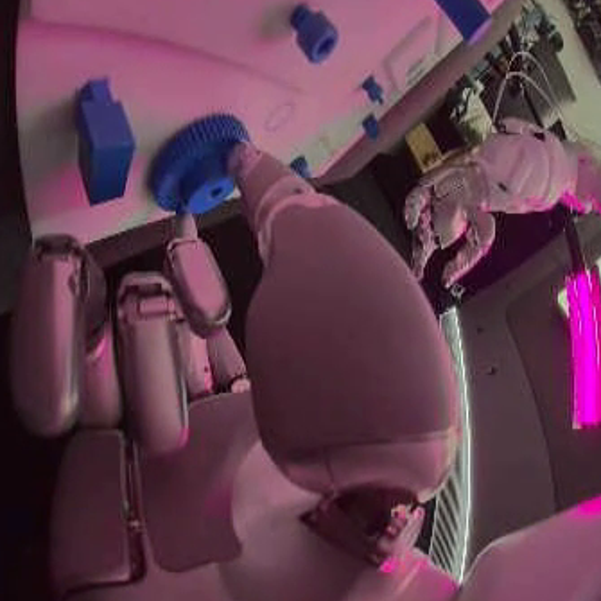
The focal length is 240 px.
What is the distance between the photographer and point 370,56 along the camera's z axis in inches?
5.24

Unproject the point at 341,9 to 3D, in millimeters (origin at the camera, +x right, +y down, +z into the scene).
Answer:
(23, -95, 72)

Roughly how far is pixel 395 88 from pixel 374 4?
0.20 meters

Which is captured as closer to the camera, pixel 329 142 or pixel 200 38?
pixel 200 38

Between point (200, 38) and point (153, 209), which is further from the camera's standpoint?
point (153, 209)

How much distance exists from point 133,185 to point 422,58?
10.87 inches

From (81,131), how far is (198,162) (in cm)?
6.0

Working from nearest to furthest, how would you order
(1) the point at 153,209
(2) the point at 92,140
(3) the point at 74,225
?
(2) the point at 92,140 → (3) the point at 74,225 → (1) the point at 153,209

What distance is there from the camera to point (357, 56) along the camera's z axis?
0.12 metres

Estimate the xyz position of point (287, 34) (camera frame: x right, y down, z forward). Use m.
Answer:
(-0.001, -0.079, 0.069)

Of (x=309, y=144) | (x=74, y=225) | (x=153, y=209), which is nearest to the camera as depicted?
(x=74, y=225)

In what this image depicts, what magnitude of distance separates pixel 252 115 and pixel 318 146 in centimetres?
14.5

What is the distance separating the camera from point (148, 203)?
0.396ft

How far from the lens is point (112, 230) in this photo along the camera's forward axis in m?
0.11

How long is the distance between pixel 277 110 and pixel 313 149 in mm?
125

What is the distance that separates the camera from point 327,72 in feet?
0.40

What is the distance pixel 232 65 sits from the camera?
2.95 inches

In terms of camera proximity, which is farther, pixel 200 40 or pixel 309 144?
pixel 309 144

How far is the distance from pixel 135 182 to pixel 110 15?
0.08 metres

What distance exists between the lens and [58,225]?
0.08 meters

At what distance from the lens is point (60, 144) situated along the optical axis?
0.158 feet

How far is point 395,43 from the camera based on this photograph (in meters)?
0.14

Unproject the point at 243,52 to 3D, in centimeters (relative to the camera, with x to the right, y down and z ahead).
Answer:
(-1.8, -6.9, 6.5)
